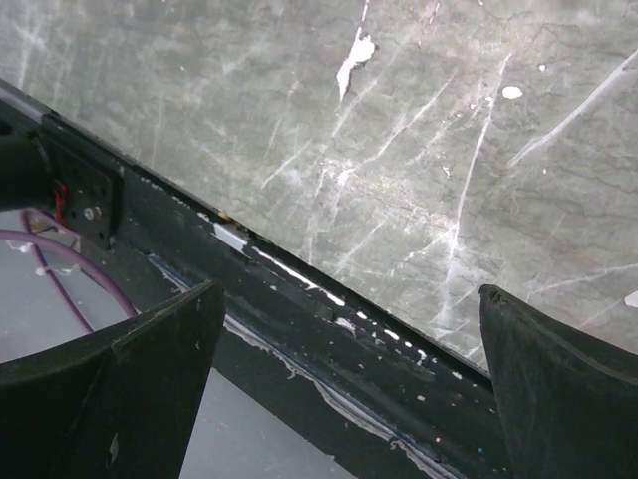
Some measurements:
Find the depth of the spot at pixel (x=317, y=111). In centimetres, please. 24.5
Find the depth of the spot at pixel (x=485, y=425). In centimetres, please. 22.9
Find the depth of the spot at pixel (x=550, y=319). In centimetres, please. 10.2
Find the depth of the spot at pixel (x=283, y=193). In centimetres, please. 27.3
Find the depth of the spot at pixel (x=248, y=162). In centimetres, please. 28.3
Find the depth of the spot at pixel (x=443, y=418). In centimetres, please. 24.4
